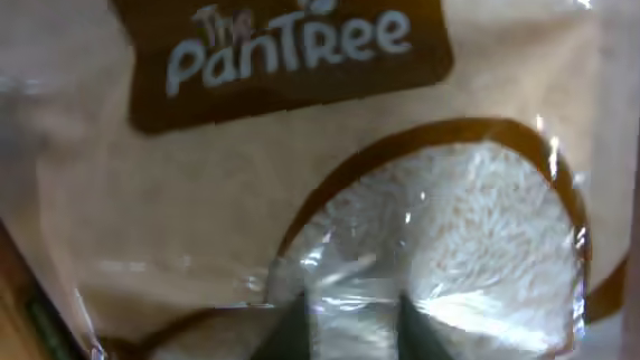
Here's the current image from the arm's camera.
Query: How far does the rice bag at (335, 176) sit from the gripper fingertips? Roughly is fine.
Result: 4 cm
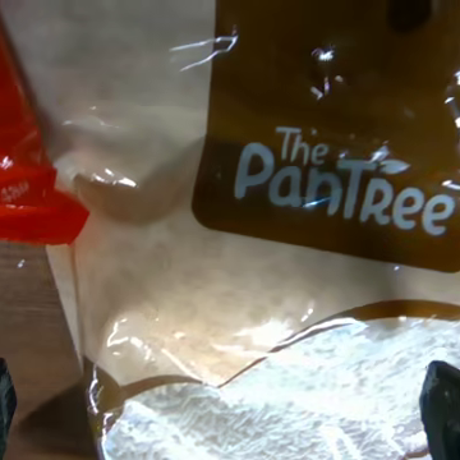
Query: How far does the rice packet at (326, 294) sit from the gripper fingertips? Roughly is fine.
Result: 3 cm
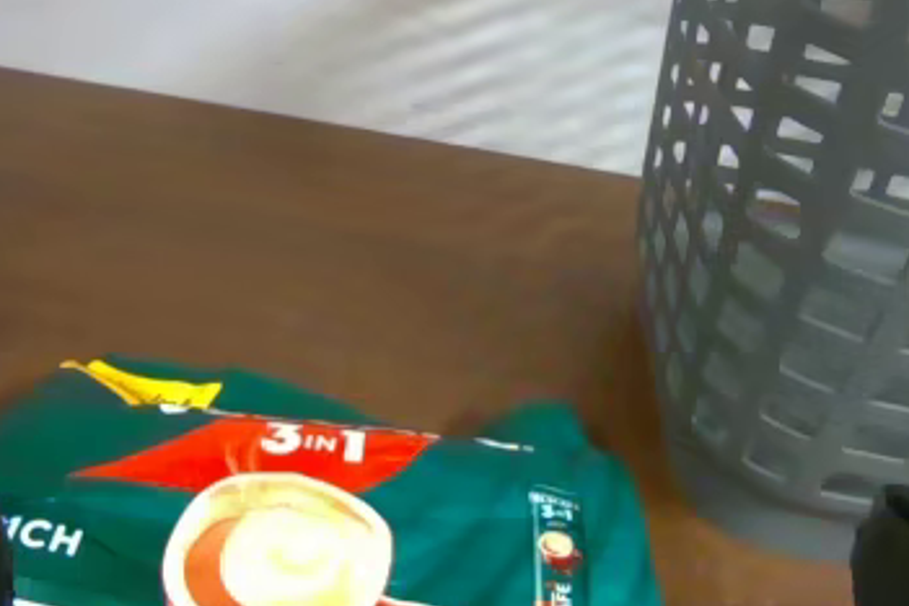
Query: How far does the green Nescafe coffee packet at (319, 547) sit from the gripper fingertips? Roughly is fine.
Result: 14 cm
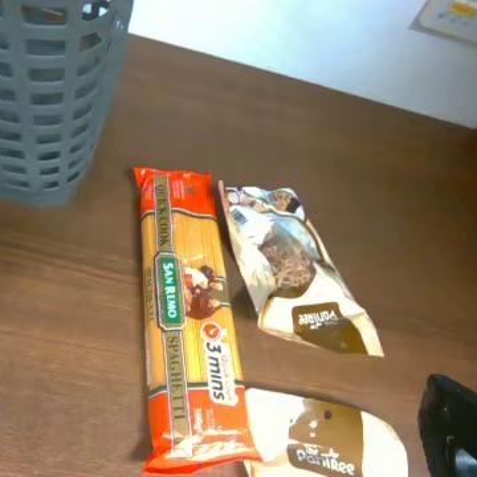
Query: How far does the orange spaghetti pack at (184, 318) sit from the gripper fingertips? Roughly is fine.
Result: 30 cm
